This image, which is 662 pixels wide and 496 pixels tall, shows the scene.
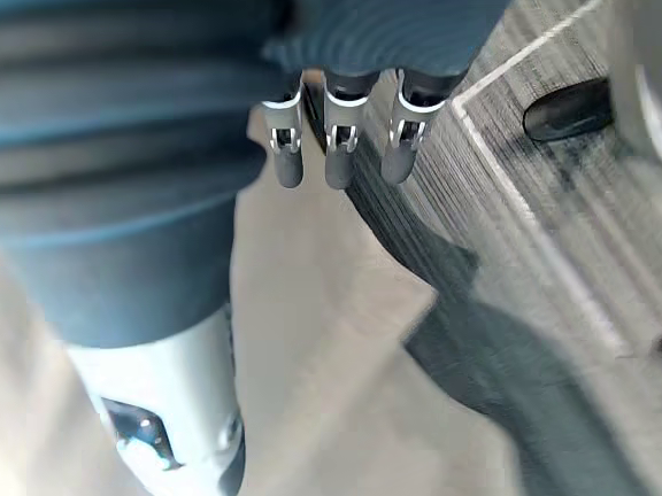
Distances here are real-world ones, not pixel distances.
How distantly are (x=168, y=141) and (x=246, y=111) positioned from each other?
15 mm

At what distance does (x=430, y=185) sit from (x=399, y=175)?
1.640 feet

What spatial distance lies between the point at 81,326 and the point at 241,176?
0.04 metres

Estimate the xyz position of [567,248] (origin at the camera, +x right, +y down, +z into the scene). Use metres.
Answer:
(0.364, 0.002, 0.557)

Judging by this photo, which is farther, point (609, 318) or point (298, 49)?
point (609, 318)

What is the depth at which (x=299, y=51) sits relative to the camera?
63 mm

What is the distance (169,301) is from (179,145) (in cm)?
3.0

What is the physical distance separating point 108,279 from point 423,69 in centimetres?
7.8

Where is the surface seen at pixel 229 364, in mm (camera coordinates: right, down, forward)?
(-25, 28, 82)

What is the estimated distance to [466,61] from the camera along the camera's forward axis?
0.08 meters

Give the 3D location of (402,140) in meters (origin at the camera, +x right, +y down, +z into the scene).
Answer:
(0.029, -0.044, 0.145)

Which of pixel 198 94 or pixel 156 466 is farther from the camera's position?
pixel 156 466

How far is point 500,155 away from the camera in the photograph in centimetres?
58.7

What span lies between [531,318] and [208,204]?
0.65 meters

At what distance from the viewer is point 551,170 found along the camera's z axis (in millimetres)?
556

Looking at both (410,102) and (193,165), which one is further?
(410,102)

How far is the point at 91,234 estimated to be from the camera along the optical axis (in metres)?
0.05

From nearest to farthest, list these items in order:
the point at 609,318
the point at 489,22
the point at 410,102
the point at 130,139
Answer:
the point at 130,139, the point at 489,22, the point at 410,102, the point at 609,318

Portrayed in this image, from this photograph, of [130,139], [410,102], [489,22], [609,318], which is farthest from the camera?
[609,318]

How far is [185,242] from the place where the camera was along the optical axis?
0.06 metres

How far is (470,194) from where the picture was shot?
0.61 metres

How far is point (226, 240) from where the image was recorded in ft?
0.24

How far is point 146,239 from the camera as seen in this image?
0.192ft
